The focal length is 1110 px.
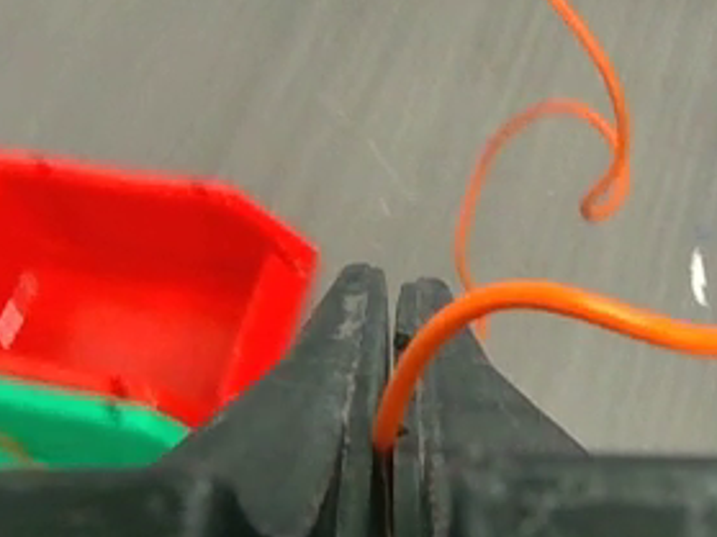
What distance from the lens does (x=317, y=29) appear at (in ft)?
2.35

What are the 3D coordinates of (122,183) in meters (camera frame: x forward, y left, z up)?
(0.577, 0.121, 0.045)

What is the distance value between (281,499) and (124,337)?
55.9 cm

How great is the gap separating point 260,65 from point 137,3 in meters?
0.10

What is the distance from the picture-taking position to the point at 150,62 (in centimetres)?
71.5

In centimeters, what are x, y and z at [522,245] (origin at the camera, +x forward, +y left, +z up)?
(62.4, -9.3, 1.4)

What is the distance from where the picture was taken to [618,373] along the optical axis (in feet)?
1.91

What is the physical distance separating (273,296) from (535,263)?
5.86 inches

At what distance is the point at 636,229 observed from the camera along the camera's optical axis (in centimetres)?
62.2

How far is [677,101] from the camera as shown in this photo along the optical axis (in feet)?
2.17

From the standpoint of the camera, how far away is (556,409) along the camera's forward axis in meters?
0.58

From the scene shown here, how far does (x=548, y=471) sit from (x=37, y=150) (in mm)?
690

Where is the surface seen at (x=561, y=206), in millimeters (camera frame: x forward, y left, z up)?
(634, -117, 36)

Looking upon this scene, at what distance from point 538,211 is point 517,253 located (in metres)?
0.03

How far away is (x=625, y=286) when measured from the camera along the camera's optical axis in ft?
1.99

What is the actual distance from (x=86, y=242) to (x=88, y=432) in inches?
5.46

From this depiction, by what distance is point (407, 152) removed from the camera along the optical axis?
0.66m

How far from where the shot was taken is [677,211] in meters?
0.62
